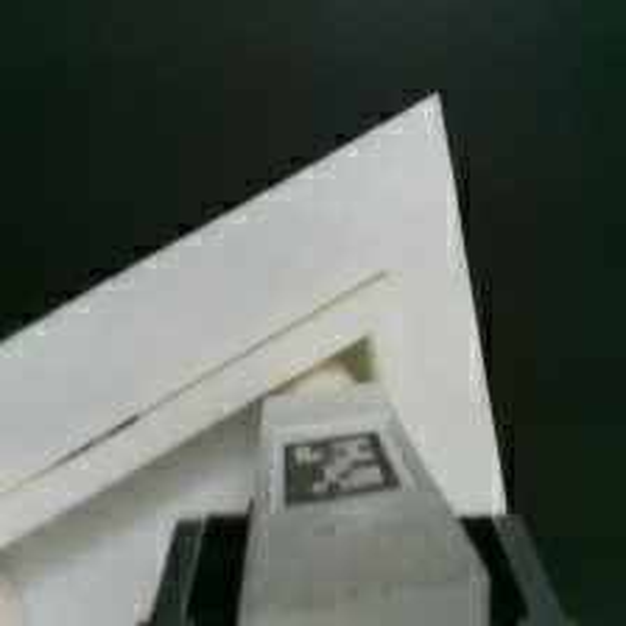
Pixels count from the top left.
[request] Now find how far the point at (356, 275) is from the point at (18, 543).
(1) 4.5 inches
(2) 2.7 inches
[reply] 1
[request] Now find how far the point at (127, 490) is from the point at (364, 409).
(1) 3.1 inches
(2) 6.0 inches
(3) 11.5 inches
(4) 22.0 inches
[reply] 1
[request] Now find how far the point at (278, 487) is from the point at (596, 29).
(1) 2.6 inches
(2) 5.3 inches
[reply] 2
[request] Between the point at (278, 487) and the point at (127, 490), which is further from where the shot was taken?
(1) the point at (278, 487)
(2) the point at (127, 490)
[reply] 2
[request] How far into the scene is the point at (18, 543), counting from the camera?
(1) 1.3 inches
(2) 2.7 inches
(3) 10.7 inches
(4) 5.4 inches
[reply] 4
[request] From where the camera sits, does the point at (356, 275) lie nearer than the point at (124, 163)?
(1) No
(2) Yes
[reply] 2
[request] What's the camera's distance to the point at (364, 409)?
(1) 6.2 inches
(2) 4.1 inches
(3) 2.8 inches
(4) 1.9 inches
[reply] 2
